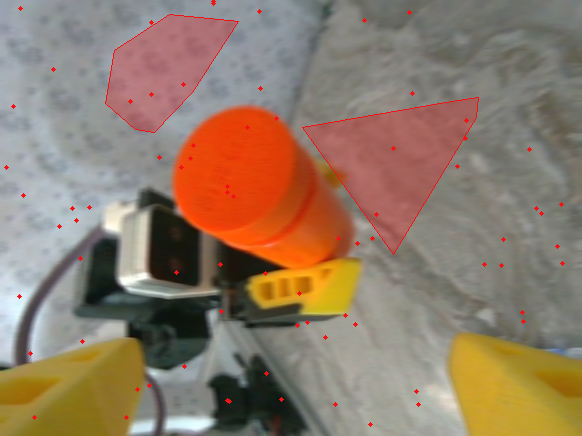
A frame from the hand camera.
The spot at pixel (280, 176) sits 12.1 centimeters from the camera.
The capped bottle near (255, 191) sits 12.3 centimeters from the camera.
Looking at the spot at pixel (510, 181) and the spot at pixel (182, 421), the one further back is the spot at pixel (182, 421).
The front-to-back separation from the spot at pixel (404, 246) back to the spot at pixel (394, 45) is 7.6 centimeters.
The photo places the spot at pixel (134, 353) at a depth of 8.9 centimeters.
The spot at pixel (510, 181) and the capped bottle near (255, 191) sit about 37.3 centimeters from each other.
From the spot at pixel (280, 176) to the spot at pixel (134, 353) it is 6.8 centimeters.
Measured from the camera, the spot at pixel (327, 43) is 72.6 centimeters away.
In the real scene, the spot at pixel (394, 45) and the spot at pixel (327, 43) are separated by 19.7 centimeters, point to point.
